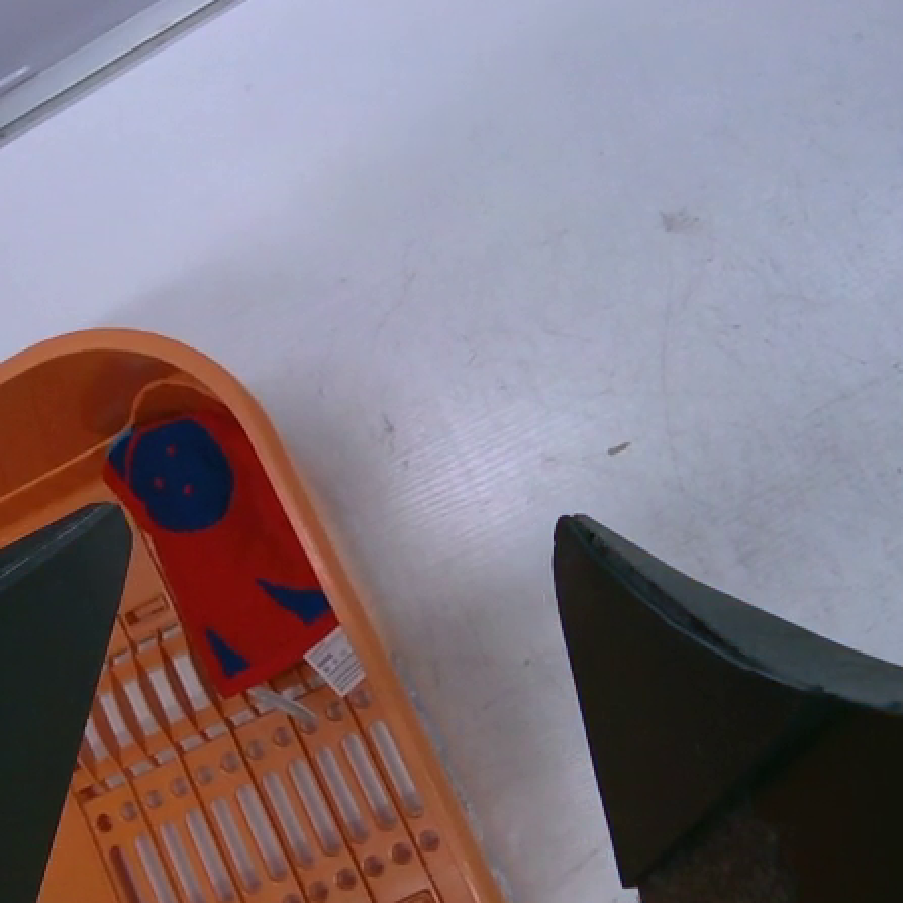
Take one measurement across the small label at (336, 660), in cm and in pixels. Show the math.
Real size ≈ 2.7 cm
Opposite edges: (321, 640), (356, 684)
Apparent size = √((356 − 321)² + (684 − 640)²) = 56 px
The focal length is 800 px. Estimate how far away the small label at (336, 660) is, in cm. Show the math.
Depth = focal length × real size ÷ apparent size = 800 × 2.7 ÷ 56 = 38.6 cm
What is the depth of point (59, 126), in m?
0.49
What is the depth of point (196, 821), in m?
0.41
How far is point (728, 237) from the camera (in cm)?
42.8
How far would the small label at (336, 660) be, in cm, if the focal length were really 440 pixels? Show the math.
Depth = focal length × real size ÷ apparent size = 440 × 2.7 ÷ 56 = 21.2 cm
